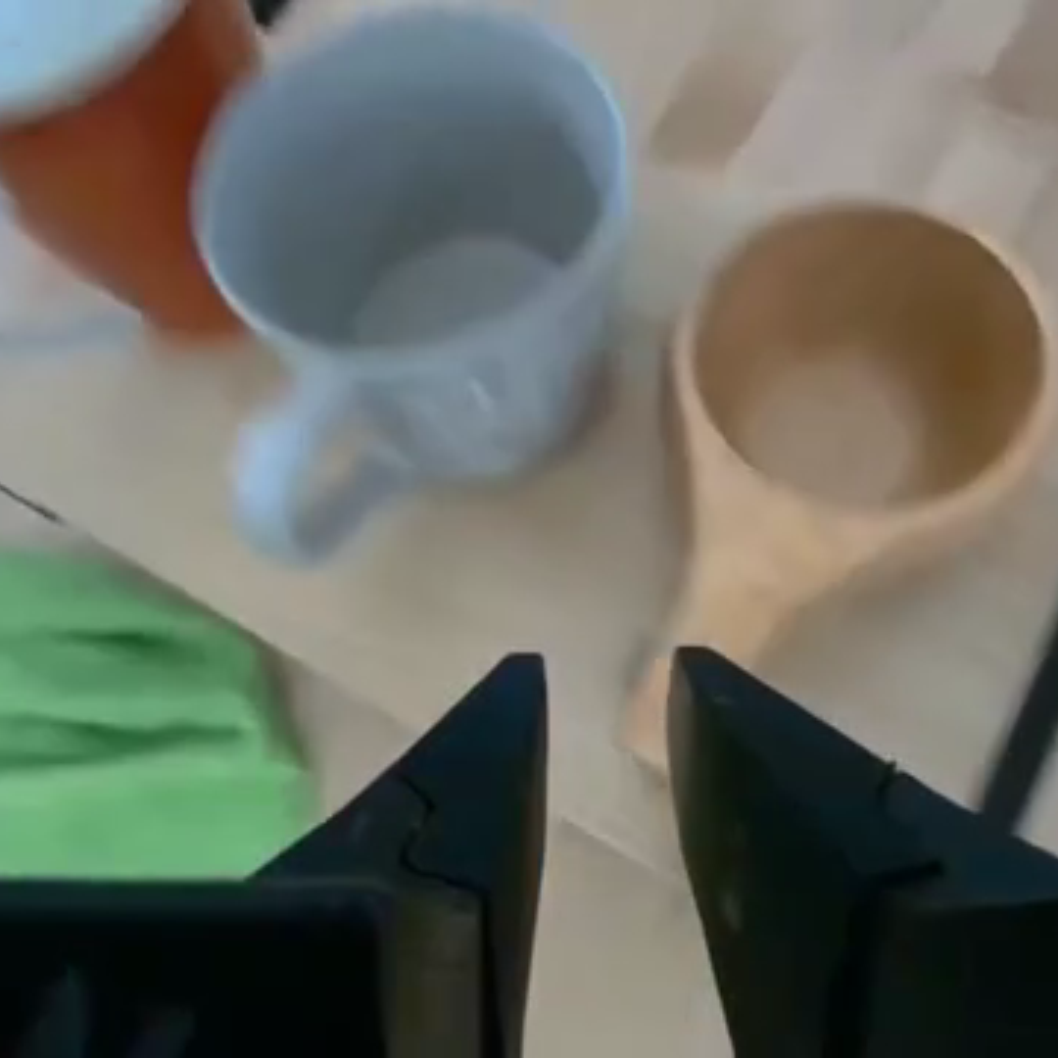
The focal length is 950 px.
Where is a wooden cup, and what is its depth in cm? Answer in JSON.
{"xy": [865, 371], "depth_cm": 27.7}
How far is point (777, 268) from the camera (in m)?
0.249
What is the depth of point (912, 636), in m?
0.273
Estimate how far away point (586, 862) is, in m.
0.401
